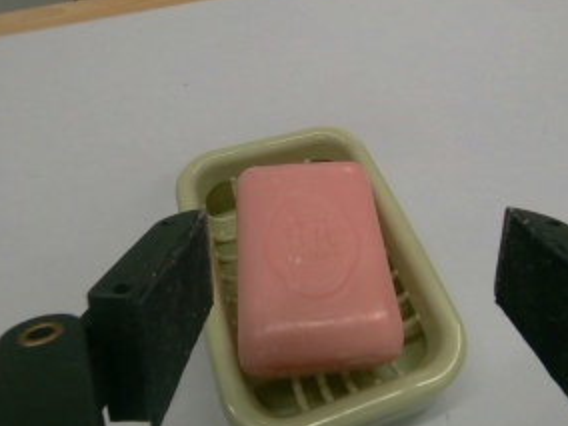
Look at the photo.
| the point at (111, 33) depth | 29.8 centimetres |
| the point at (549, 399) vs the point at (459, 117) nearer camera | the point at (549, 399) |
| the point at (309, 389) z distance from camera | 14.5 centimetres |
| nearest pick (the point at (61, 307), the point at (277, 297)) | the point at (277, 297) |
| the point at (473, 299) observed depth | 18.3 centimetres |
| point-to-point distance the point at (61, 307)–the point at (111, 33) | 19.6 centimetres |
